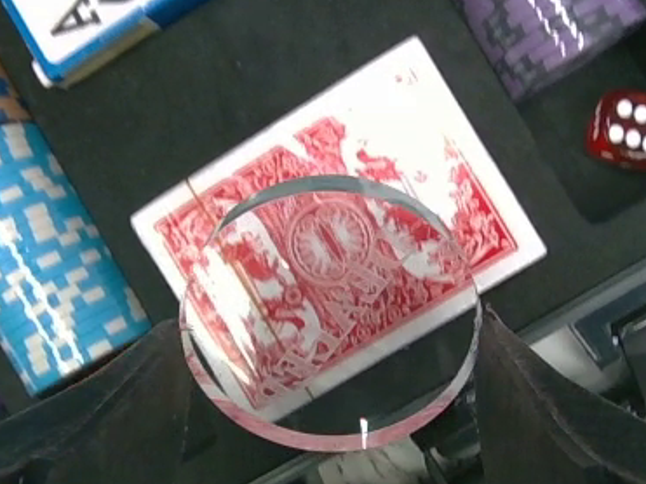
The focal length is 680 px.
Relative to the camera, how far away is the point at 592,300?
17.4cm

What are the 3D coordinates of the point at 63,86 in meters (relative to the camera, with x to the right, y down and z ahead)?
(-0.071, -0.043, 0.193)

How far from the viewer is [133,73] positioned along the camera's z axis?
0.629 ft

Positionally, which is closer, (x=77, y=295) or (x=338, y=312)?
(x=338, y=312)

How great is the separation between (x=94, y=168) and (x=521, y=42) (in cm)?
11.9

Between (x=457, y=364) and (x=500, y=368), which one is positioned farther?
(x=457, y=364)

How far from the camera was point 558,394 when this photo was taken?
0.318 ft

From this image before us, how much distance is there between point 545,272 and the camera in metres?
0.17

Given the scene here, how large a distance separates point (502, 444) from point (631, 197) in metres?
0.10

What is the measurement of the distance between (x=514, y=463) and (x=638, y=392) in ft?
0.37

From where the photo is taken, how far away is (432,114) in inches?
6.80

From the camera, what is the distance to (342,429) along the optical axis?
151 mm

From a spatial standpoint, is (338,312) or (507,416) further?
(338,312)

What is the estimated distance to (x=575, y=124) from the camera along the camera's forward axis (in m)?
0.19

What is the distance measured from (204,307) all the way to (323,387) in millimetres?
31

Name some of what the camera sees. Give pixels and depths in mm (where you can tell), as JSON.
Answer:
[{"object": "clear disc", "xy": [333, 284]}, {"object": "red deck", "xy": [387, 148], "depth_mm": 175}]

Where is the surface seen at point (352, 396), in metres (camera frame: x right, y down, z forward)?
(0.007, 0.034, 0.149)

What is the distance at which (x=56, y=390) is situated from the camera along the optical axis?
188 millimetres
